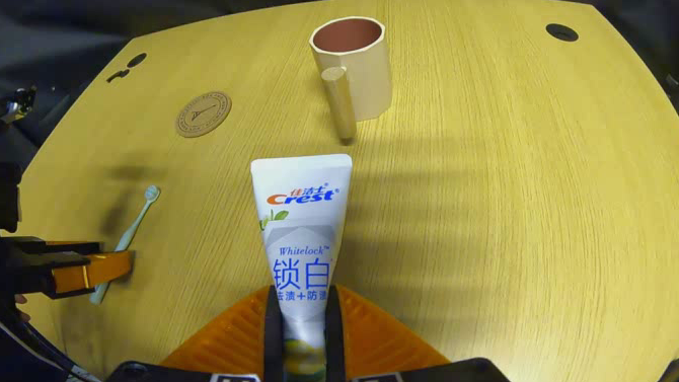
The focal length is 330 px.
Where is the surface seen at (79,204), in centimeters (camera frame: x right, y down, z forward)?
(-39.9, 4.1, 39.2)

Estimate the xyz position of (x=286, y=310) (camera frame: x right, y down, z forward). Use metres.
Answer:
(-0.020, 0.056, 0.125)

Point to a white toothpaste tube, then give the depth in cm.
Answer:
[303, 218], 14.1 cm

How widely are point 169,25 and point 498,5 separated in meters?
0.737

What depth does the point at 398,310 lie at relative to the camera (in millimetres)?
259

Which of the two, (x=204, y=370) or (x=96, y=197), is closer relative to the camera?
(x=204, y=370)

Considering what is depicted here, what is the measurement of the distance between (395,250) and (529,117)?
23.5 centimetres

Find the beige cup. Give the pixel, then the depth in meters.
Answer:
(352,65), 0.302 meters

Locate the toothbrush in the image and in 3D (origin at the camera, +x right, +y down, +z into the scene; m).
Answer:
(137,218), at (-0.247, 0.047, 0.349)

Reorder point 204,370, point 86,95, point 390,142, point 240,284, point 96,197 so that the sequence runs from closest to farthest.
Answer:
point 204,370 < point 240,284 < point 390,142 < point 96,197 < point 86,95

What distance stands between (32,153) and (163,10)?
679mm

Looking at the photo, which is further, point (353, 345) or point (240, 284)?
point (240, 284)

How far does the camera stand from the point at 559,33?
1.283ft

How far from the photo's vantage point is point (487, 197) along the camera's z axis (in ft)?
0.969

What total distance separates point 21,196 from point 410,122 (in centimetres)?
76.3

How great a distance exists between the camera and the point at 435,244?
283 millimetres

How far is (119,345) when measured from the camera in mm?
266

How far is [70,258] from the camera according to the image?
8.99 inches

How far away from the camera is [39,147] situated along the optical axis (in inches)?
27.67

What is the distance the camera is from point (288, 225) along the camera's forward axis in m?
0.140
